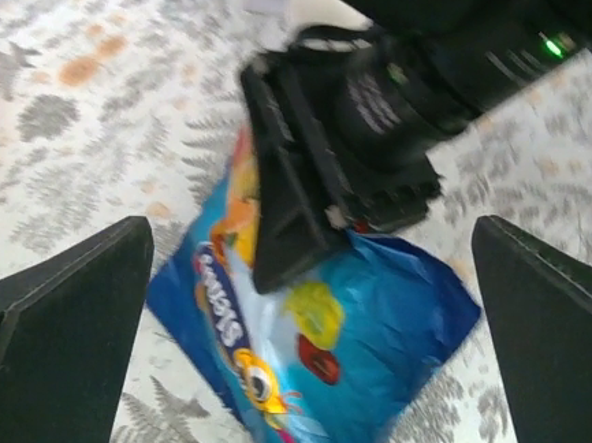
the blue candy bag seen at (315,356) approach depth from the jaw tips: 1.8 centimeters.
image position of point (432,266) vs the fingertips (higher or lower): Lower.
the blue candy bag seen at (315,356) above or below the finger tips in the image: Below.
